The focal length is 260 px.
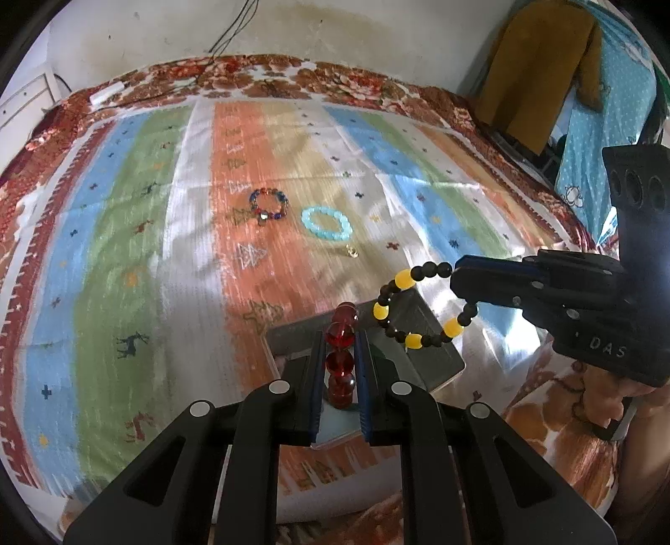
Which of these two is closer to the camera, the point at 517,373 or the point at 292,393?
the point at 292,393

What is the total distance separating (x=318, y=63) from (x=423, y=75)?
563mm

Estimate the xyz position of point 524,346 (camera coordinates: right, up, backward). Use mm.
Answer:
(279, -106, -307)

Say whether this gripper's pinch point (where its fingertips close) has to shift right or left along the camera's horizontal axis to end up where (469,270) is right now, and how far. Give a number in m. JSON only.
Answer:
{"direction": "right", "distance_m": 0.070}

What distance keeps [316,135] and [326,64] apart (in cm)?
61.8

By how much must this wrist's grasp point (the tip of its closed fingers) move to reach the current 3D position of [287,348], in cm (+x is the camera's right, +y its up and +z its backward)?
(-3.7, -1.6, -4.5)

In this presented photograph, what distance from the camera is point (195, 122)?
0.438 metres

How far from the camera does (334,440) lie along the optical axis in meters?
0.137

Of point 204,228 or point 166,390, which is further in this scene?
point 204,228

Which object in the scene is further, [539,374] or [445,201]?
[445,201]

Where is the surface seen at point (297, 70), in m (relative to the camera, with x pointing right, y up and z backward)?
(-0.156, 0.774, -0.729)

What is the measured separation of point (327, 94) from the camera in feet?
2.389

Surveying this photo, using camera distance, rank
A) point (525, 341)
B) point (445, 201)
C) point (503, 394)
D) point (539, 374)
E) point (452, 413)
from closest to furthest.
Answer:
point (452, 413), point (539, 374), point (503, 394), point (525, 341), point (445, 201)

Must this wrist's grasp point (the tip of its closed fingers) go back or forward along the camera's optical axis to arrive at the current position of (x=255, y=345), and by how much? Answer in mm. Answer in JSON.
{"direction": "forward", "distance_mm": 95}

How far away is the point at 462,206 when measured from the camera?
50.0cm

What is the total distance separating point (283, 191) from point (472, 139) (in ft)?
3.254

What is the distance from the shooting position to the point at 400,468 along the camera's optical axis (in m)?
0.181

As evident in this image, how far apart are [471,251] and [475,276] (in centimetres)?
33.1

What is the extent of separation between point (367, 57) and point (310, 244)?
42.10 inches

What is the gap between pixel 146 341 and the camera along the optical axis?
0.613ft

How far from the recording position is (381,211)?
39.4 cm

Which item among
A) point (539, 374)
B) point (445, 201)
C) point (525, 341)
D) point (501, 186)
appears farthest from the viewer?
point (501, 186)

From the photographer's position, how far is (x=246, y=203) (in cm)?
33.2

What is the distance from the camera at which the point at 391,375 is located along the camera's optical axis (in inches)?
3.43

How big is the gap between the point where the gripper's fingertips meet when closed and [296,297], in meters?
0.145

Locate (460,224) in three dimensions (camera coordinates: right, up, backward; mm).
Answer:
(234, 103, -454)

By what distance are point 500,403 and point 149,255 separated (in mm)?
451
